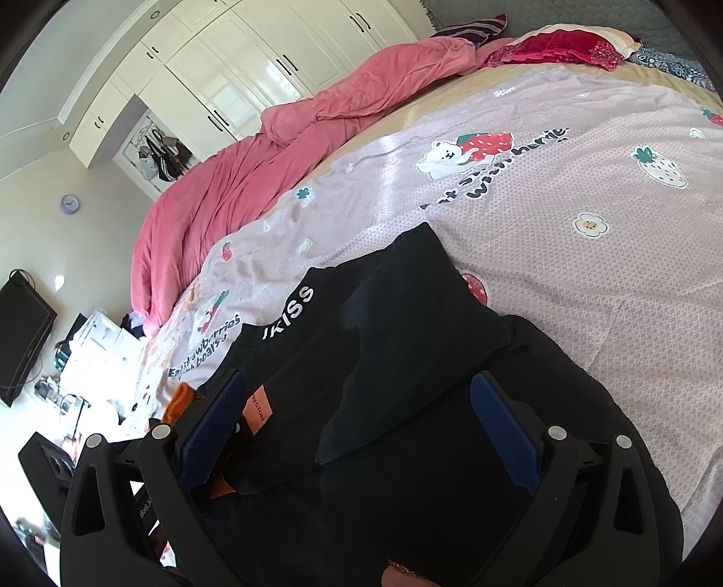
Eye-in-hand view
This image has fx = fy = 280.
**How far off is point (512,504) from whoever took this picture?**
I'd say 95 mm.

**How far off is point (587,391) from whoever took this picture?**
I'd say 105 mm.

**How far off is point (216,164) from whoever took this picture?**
I'd say 940 mm.

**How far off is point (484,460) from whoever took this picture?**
I'd say 122 mm.

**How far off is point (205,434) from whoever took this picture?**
I'd say 71 mm.

